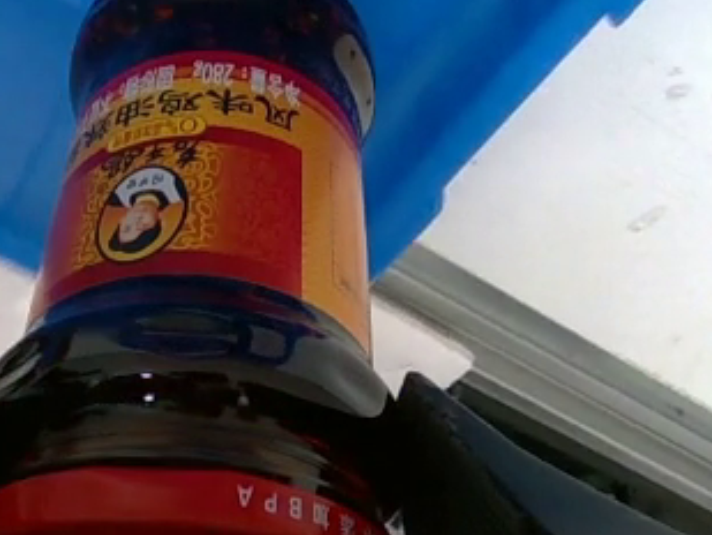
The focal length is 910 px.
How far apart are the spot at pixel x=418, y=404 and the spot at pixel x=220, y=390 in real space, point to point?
1.3 inches

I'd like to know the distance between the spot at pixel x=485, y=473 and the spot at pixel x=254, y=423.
1.1 inches

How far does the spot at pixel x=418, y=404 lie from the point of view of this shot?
5.2 inches

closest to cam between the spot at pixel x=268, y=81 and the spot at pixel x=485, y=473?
The spot at pixel x=485, y=473

